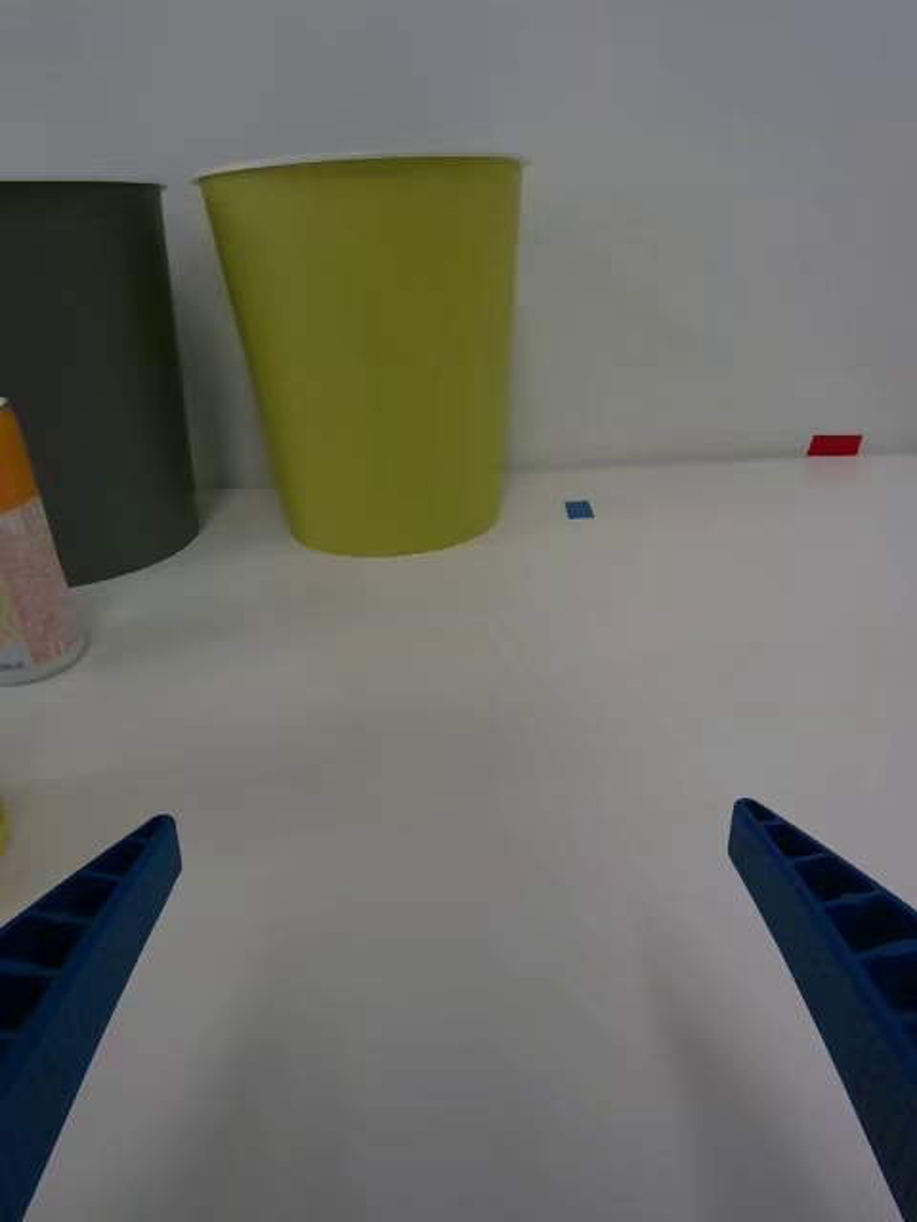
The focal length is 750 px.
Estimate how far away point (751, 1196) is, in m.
0.166
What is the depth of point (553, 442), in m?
0.656
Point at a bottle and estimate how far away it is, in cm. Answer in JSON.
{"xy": [39, 625], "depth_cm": 36.8}
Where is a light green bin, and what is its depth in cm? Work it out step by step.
Location: (377, 337)
Edges: (359, 157), (367, 554)
Apparent span = √((367 - 359)² + (554 - 157)²) = 397 px
Real span ≈ 22.9 cm
Distance = focal length × real span / apparent span = 750 × 22.9 / 397 = 43.3 cm
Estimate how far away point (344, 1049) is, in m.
0.200
